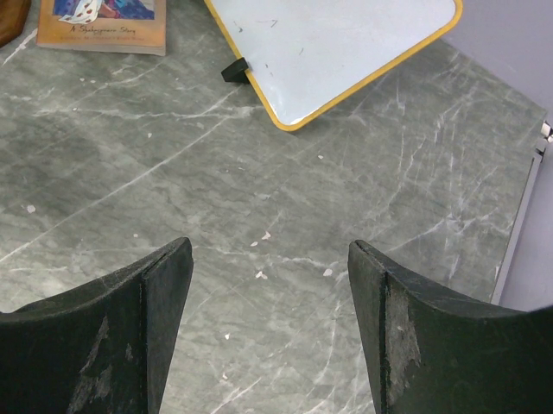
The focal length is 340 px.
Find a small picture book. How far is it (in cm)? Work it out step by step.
Position in the image: (127, 26)
Opposite edges: (38, 27), (165, 27)
Span in the image = 165 - 38 = 127 px
Real span ≈ 13.0 cm
Distance = focal length * real span / span in the image = 340 * 13.0 / 127 = 34.8 cm
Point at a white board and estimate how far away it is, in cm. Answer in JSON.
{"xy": [309, 51], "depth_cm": 35.6}
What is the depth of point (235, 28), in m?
0.378
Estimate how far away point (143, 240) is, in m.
0.333
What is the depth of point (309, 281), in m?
0.361
